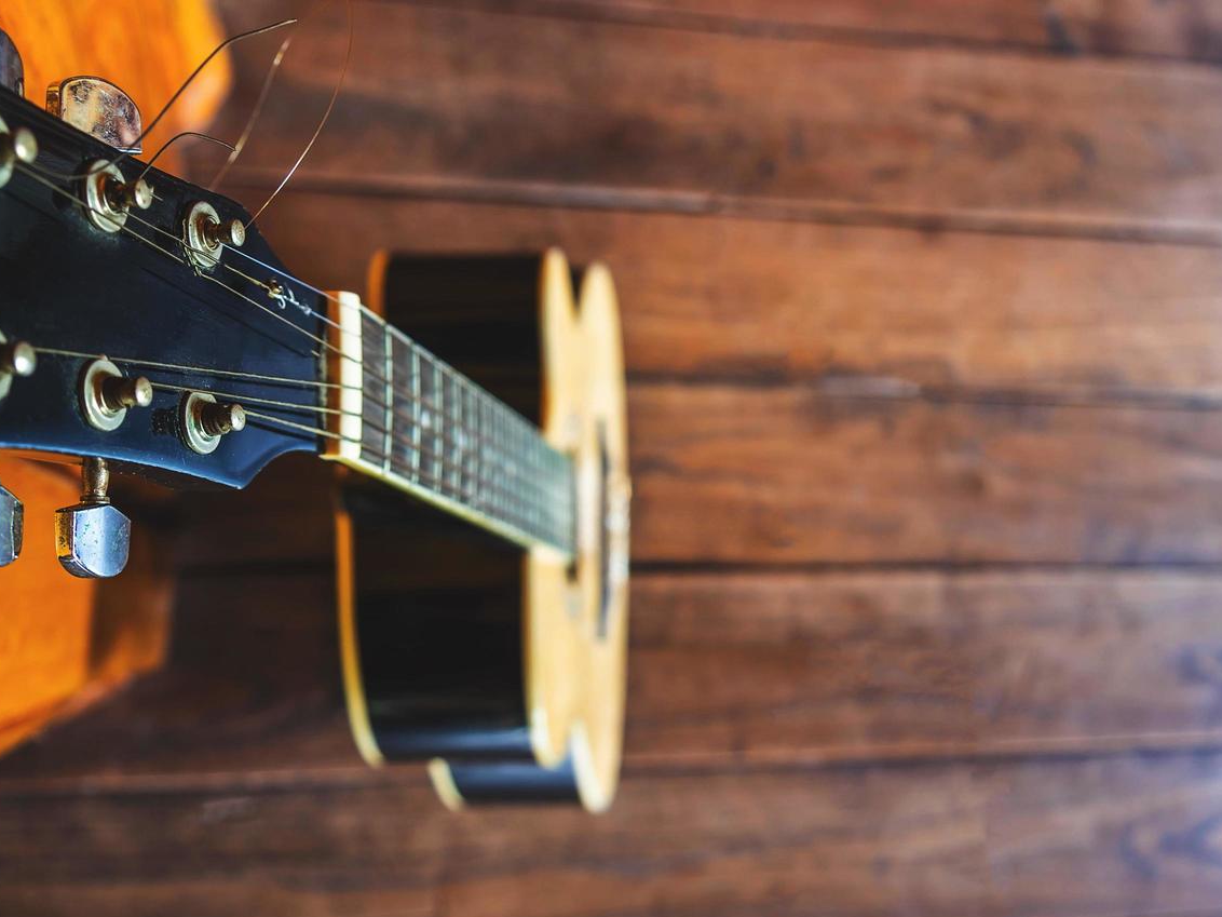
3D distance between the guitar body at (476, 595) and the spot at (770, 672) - 45 cm
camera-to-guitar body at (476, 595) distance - 95 cm
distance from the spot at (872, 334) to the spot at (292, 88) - 57 cm
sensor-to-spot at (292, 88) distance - 124 cm
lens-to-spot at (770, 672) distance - 133 cm
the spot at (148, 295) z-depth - 61 cm
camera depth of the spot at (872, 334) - 137 cm
